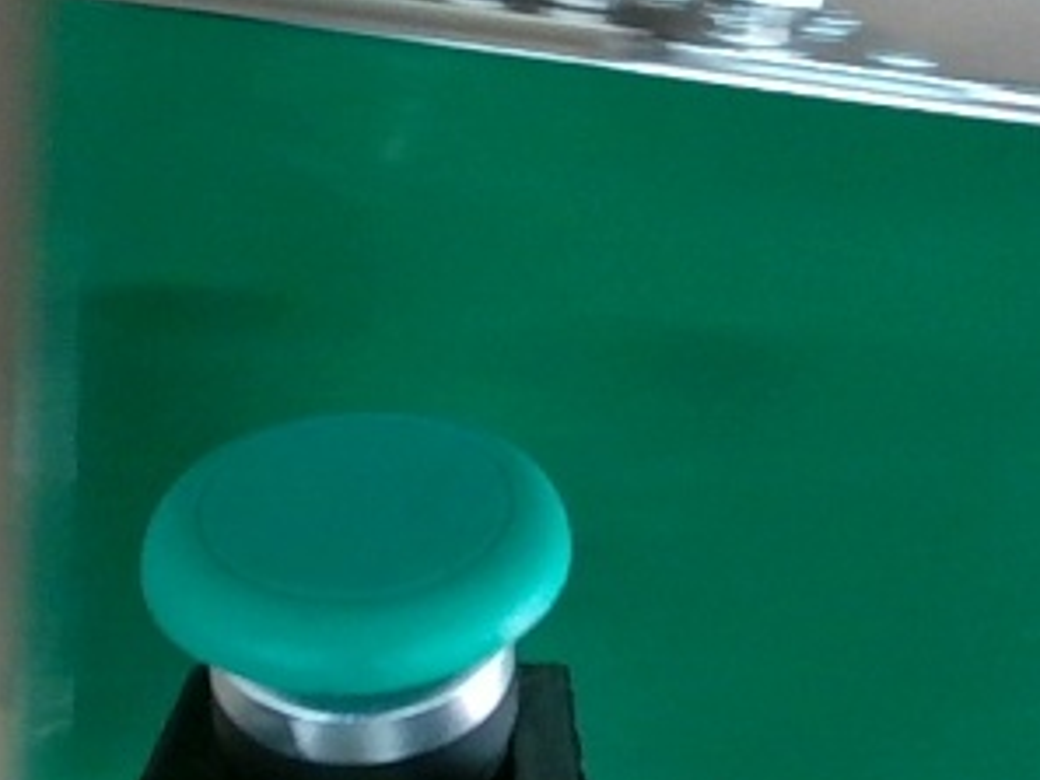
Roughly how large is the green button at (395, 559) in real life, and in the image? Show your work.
True size ~ 4.0 cm
Opposite edges: (145, 559), (569, 559)
Apparent size = 569 - 145 = 424 px
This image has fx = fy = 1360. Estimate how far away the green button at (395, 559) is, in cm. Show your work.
Distance = focal length * true size / apparent size = 1360 * 4.0 / 424 = 12.8 cm
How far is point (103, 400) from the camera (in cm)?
19.6
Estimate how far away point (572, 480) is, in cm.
20.8
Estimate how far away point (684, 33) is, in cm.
20.1
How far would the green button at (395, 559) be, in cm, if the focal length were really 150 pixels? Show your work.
Distance = focal length * true size / apparent size = 150 * 4.0 / 424 = 1.4 cm
